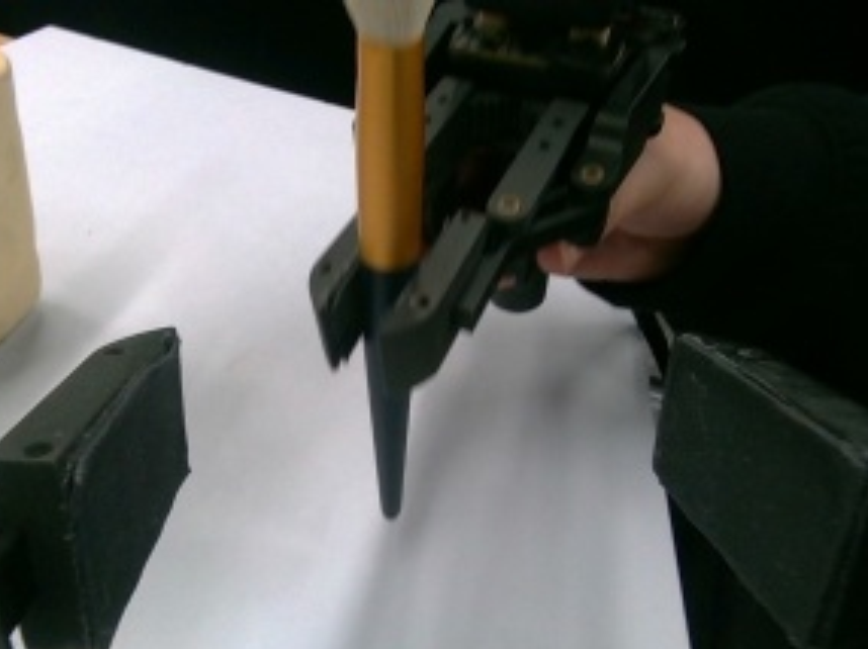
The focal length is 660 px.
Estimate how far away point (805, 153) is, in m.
0.243
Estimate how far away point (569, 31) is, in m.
0.180
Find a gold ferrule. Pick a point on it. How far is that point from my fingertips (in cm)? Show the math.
Where the fingertips would meet: at (411, 407), depth: about 11.4 cm
Gold ferrule: at (389, 89), depth: about 11.0 cm
Forward = object depth - fingertip depth = 11.0 - 11.4 = -0.4 cm
Right of the fingertips: about -0.4 cm
Down from the fingertips: about -5.4 cm
Straight-line distance = sqrt(forward^2 + right^2 + down^2) = sqrt((-0.4)^2 + (-0.4)^2 + (-5.4)^2) = 5.4 cm
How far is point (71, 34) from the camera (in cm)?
52.9
